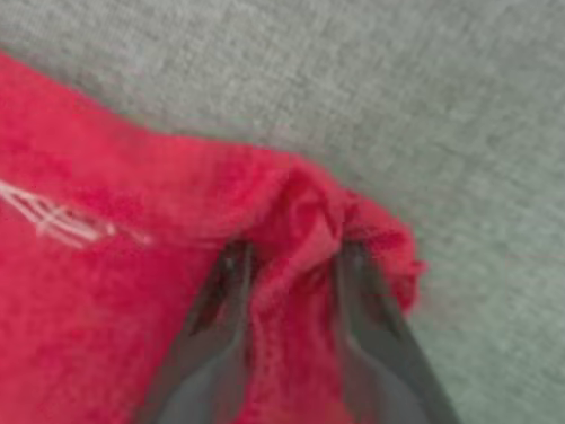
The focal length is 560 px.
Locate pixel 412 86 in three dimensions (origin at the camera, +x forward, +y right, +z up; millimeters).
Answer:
(84, 20, 19)

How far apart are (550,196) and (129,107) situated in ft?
0.221

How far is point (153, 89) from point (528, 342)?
2.89 inches

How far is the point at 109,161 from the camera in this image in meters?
0.080

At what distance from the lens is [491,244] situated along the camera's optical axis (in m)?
0.089

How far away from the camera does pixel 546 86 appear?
85 mm

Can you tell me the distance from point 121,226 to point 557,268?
7.1 centimetres

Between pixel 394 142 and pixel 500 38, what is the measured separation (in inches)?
0.87

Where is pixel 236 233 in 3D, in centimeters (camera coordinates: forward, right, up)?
(8.5, -0.7, -0.3)

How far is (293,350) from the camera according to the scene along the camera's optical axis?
0.089 metres

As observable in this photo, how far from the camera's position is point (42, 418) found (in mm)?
91

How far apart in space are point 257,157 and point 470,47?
36 mm

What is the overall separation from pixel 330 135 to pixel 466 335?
4.0 cm

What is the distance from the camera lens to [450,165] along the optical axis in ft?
0.283

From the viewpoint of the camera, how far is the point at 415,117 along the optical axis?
0.085 metres

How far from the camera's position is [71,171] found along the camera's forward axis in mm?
80

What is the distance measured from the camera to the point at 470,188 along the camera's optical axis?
0.087 meters

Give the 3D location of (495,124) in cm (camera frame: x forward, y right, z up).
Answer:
(8.5, 3.3, 1.4)
